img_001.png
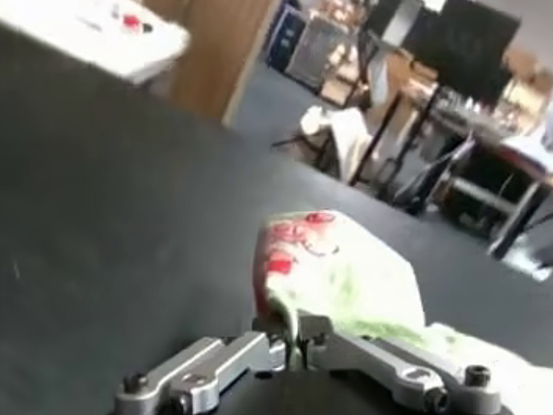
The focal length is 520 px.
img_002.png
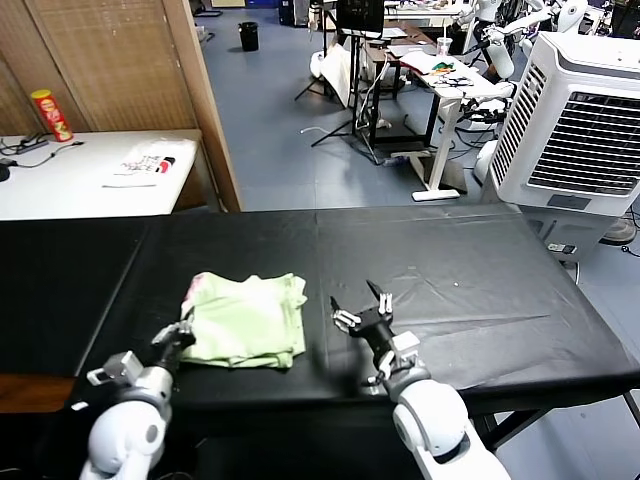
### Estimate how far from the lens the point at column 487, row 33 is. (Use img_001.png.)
Approximately 2059mm.

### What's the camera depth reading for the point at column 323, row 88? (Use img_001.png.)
Around 6000mm.

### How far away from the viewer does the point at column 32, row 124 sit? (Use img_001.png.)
Its depth is about 377mm.

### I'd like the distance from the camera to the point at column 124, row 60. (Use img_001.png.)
I'd say 691mm.

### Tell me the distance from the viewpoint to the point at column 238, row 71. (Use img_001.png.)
999mm or so.

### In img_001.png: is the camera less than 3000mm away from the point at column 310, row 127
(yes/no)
no

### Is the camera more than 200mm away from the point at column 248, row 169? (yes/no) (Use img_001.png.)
yes

